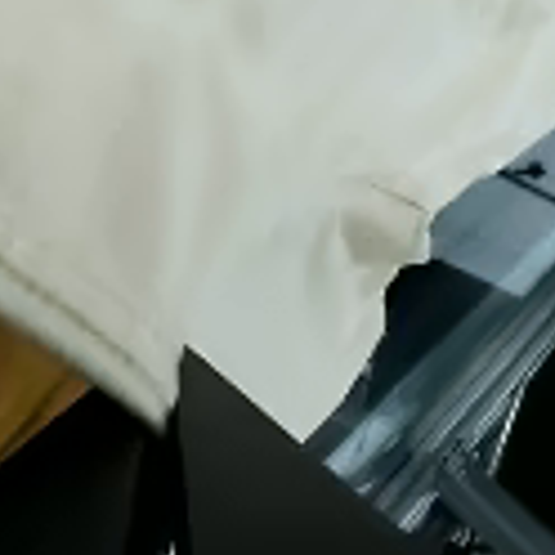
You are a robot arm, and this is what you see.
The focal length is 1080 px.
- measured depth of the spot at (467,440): 65.1 centimeters.
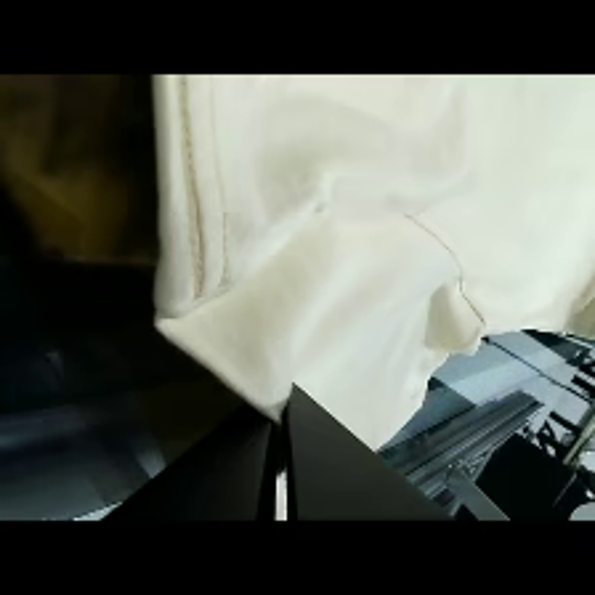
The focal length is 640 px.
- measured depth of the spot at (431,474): 51.9 centimeters.
